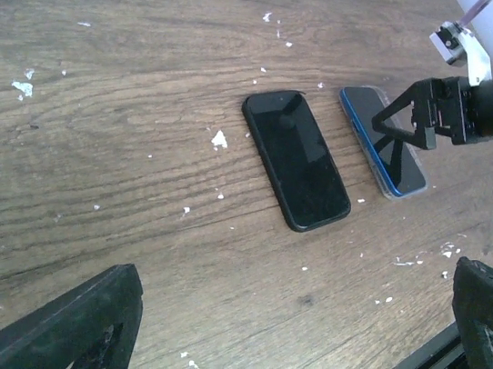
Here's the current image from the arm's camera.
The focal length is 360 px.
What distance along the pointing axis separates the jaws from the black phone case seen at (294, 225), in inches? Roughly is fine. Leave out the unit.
8
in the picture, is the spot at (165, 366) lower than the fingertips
yes
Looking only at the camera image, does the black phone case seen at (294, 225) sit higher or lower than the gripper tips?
higher
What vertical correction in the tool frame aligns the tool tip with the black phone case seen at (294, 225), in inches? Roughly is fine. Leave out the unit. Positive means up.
-5
